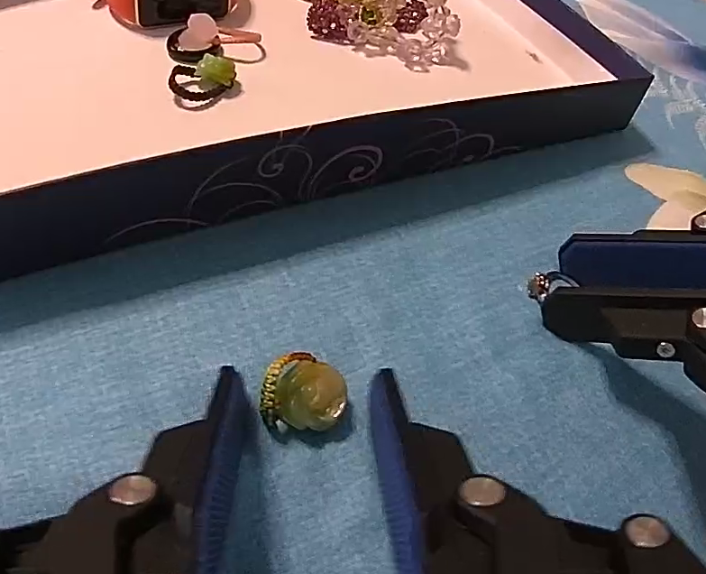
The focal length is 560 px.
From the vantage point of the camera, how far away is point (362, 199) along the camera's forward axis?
0.175m

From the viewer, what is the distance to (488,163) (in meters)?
0.198

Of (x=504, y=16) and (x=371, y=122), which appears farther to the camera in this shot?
(x=504, y=16)

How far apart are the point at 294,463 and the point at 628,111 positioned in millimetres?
210

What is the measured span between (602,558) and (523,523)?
15mm

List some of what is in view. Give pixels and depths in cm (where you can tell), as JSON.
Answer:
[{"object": "green bead hair tie", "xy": [304, 403]}, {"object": "dark blue box lid", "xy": [209, 217], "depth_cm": 15.3}]

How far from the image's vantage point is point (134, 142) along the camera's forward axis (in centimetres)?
17.1

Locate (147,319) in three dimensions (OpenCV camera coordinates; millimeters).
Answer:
(-53, 9, 136)

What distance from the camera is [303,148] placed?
14.8 centimetres

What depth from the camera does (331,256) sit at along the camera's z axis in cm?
16.0

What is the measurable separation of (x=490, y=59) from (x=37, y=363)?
23.2 cm

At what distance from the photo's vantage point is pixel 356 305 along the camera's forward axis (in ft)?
0.498

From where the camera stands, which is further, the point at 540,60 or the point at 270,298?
the point at 540,60

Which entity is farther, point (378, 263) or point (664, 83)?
point (664, 83)

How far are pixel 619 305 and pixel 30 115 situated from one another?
0.203 metres

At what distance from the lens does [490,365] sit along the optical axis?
0.149 m

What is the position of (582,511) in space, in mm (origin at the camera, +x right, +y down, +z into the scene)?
(60, 59, 128)

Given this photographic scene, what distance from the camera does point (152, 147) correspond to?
0.171 m
